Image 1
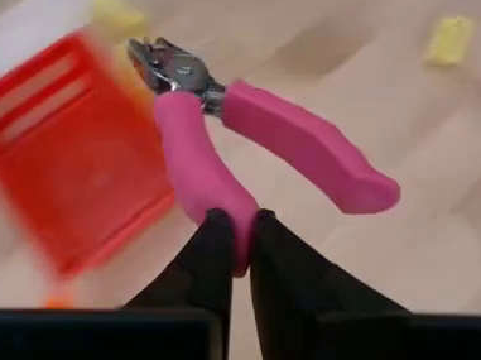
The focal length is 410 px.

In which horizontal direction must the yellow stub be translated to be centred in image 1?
left

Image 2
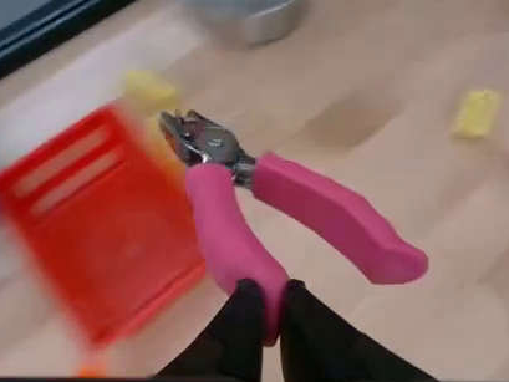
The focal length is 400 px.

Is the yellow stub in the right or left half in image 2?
right

